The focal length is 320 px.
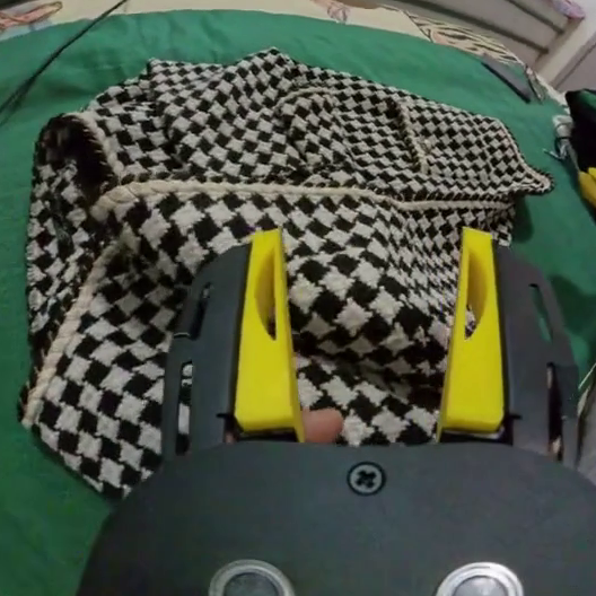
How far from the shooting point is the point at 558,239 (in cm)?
42.7

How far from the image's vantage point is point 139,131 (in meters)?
0.297

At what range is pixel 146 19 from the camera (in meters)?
0.392

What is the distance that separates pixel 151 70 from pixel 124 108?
0.096 metres

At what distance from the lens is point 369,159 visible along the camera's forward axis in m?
0.376

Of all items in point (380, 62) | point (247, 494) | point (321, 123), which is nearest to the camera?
point (247, 494)

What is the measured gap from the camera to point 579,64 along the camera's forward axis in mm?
1286

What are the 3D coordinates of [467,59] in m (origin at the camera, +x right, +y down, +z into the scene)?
(0.433, -0.636, 0.600)

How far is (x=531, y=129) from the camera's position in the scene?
56.2cm

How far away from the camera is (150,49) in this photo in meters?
0.374

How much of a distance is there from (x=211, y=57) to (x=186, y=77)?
0.091m

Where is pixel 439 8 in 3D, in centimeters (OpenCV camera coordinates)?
(66.1, -149.1, 106.6)

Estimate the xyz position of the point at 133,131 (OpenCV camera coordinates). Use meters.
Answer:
(-0.186, -0.165, 0.293)

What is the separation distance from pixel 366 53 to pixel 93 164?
52.1cm

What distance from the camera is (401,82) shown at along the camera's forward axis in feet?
1.576

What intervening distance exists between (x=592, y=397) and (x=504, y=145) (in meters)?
0.445

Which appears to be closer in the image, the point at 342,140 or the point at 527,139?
the point at 342,140

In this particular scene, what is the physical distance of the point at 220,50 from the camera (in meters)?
0.403

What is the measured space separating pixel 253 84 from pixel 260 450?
1.377 ft

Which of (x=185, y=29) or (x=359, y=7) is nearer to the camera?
(x=185, y=29)

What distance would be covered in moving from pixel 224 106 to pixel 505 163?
0.451m

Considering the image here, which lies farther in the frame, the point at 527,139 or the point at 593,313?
the point at 527,139

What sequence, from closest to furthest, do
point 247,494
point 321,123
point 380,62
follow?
1. point 247,494
2. point 321,123
3. point 380,62
